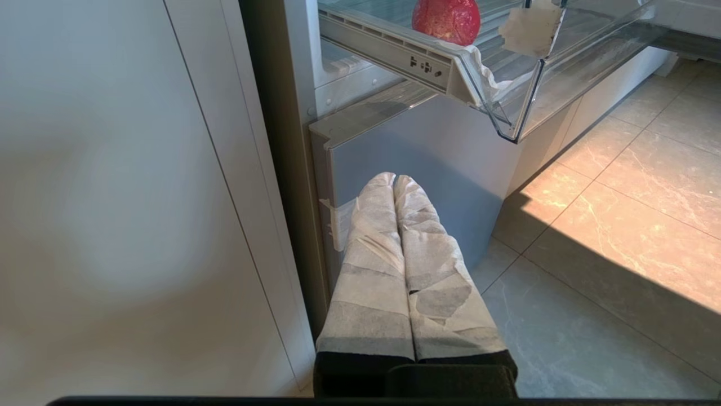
Prompt: From the camera's point of view, is the spot at (182, 200) or the spot at (628, 154) farther away?
Response: Looking at the spot at (628, 154) and the spot at (182, 200), the one further back is the spot at (628, 154).

Prompt: Let me know the depth of the red fruit at (446, 21). In cm, please.
Response: Looking through the camera, the red fruit at (446, 21) is about 39.4 cm away.

Prompt: Looking at this photo, what's the depth of the spot at (480, 120) (cm)?
Response: The camera is separated from the spot at (480, 120) by 66.6 cm.

Prompt: Judging from the image, how far is the spot at (480, 120) from the red fruit at (446, 21) (cm)?
Response: The actual distance between the spot at (480, 120) and the red fruit at (446, 21) is close to 30.3 cm.

Prompt: How much extra depth does the spot at (653, 389) have over the spot at (124, 382) (cm)?
Response: Along the optical axis, the spot at (653, 389) is offset behind the spot at (124, 382) by 49.4 cm.

